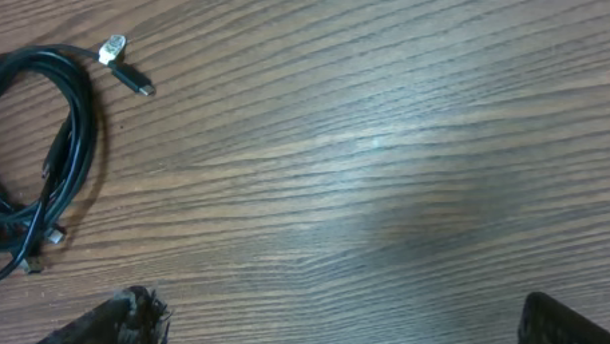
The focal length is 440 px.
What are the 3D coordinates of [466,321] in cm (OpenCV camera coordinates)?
(9.7, 9.0, 25.5)

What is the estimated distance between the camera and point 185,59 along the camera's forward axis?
29.3 centimetres

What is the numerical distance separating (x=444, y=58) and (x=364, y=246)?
0.125 metres

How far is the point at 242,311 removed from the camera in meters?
0.290

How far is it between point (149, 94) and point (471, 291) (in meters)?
0.240

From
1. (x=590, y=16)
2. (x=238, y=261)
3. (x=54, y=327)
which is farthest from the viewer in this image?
(x=54, y=327)

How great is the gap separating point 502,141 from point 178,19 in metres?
0.221

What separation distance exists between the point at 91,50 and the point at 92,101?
1.39 inches

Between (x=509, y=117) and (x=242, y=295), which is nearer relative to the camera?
(x=509, y=117)

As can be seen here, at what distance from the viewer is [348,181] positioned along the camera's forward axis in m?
0.269

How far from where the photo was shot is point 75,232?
31.8cm

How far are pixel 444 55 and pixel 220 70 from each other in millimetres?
143

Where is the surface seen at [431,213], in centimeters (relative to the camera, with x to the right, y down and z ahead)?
(7.6, 2.5, 25.7)

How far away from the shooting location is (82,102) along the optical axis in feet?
0.976

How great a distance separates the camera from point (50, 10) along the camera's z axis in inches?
12.45

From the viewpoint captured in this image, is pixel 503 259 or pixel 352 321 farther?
pixel 352 321

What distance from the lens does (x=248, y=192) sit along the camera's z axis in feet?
0.937

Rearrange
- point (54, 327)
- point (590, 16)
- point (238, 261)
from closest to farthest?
1. point (590, 16)
2. point (238, 261)
3. point (54, 327)

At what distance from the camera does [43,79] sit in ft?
1.048

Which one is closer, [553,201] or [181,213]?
[553,201]

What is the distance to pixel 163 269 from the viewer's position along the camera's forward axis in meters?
0.303

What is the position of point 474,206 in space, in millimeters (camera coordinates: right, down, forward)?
(101, 21, 251)

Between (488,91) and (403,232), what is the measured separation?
9.8cm
